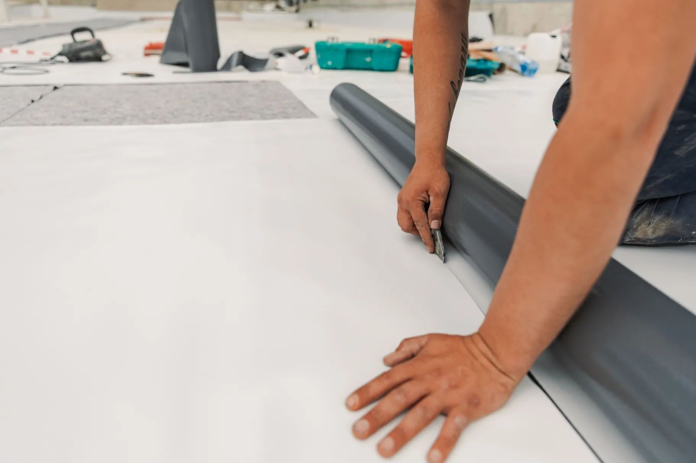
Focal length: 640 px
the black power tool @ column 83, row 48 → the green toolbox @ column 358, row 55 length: 1.24 m
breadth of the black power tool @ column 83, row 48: 0.20 m
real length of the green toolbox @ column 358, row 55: 0.38 m
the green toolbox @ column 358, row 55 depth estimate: 2.99 m
